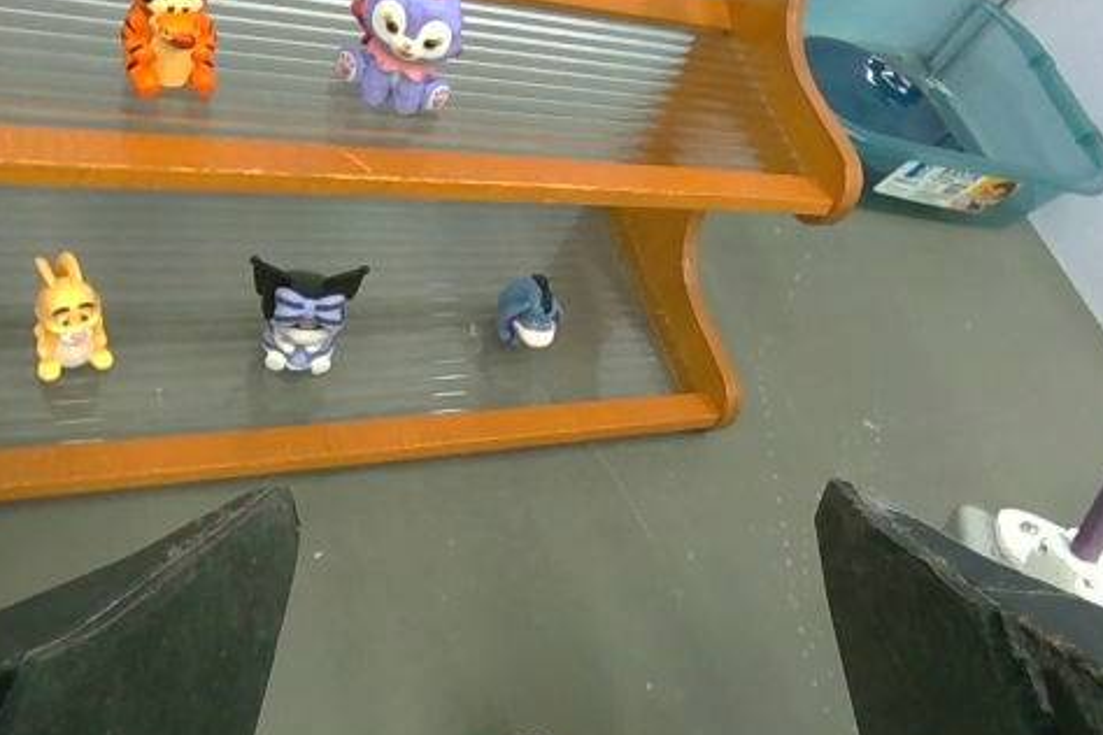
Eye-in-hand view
Q: 0.7 inches wide hole, the blue-purple toy @ [527, 312] pass or not
Answer in JSON.
A: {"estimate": false}
Q: Could you work out the distance between the tan toy @ [66, 308] and the blue-purple toy @ [527, 312], in inches? Answer in JSON.
A: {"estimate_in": 8.4}
Q: What distance separates the tan toy @ [66, 308] from the camera, in inches? Answer in JSON.
A: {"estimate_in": 14.3}
Q: What's the camera depth reading for the purple bunny @ [408, 17], in inches? Answer in JSON.
A: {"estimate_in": 12.5}
